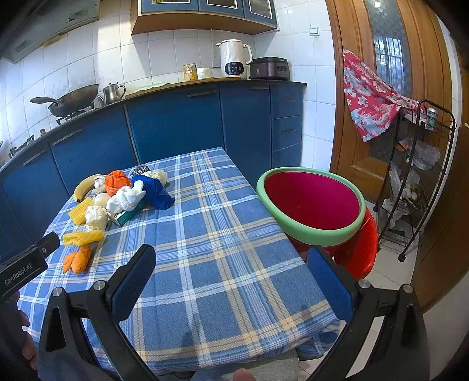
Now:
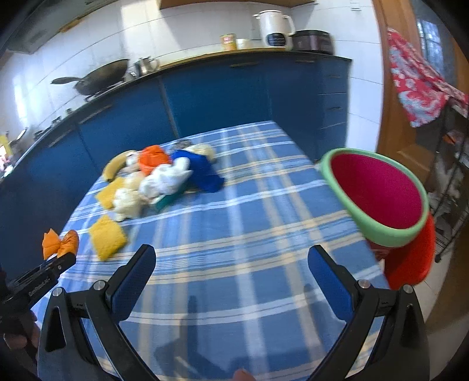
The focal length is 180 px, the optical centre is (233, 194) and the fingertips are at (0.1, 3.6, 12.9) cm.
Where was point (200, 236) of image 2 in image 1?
[152, 242]
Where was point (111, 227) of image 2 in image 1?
[83, 238]
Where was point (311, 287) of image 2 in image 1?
[237, 274]
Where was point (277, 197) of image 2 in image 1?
[214, 210]
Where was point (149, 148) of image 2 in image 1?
[113, 172]
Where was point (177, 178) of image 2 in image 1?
[135, 197]
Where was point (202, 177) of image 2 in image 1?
[155, 196]
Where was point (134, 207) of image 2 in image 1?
[102, 221]
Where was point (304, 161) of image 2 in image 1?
[241, 181]
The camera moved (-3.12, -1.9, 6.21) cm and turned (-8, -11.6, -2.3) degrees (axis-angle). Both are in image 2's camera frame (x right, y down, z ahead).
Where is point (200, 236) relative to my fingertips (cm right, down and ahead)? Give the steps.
Same point in image 1: (152, 242)
Lens distortion: too large to triangulate
Depth by eye ≈ 21.4 cm
Right of the camera ≈ -4.1 cm
Down from the camera ≈ 5.2 cm
Offset = (right, down, depth) - fingertips = (-4.1, 5.2, 21.4) - (0.1, 3.6, 12.9) = (-4.2, 1.6, 8.5) cm
Would the fingertips close on that exact spot? no
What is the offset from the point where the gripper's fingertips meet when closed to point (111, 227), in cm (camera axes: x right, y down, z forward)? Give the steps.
Same point in image 1: (83, 238)
Lens distortion: too large to triangulate
Depth by eye ≈ 22.8 cm
Right of the camera ≈ -18.8 cm
Down from the camera ≈ 5.2 cm
Offset = (right, down, depth) - fingertips = (-18.8, 5.2, 22.8) - (0.1, 3.6, 12.9) = (-18.9, 1.6, 9.9) cm
Would the fingertips close on that exact spot? no
